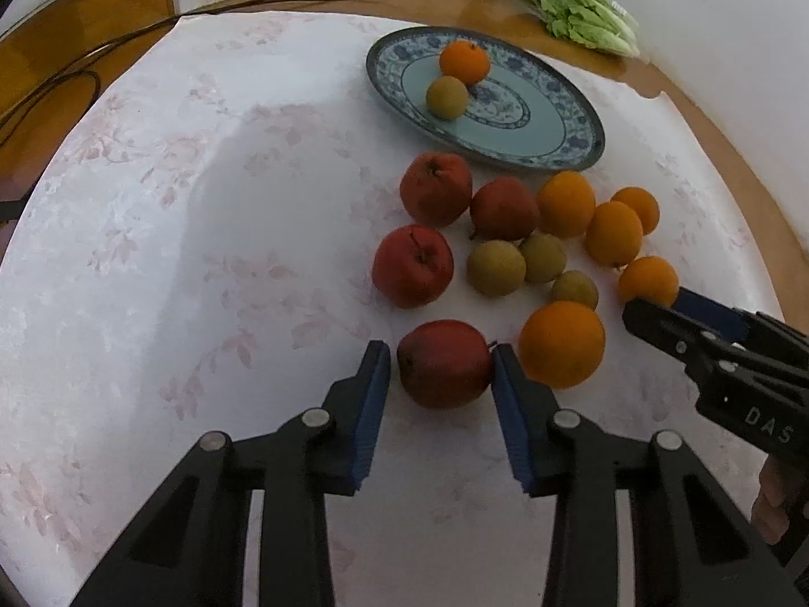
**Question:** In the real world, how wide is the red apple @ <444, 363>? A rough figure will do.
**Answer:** Close to 0.03 m.

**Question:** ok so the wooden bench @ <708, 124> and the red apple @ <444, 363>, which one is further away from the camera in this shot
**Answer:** The wooden bench is further away.

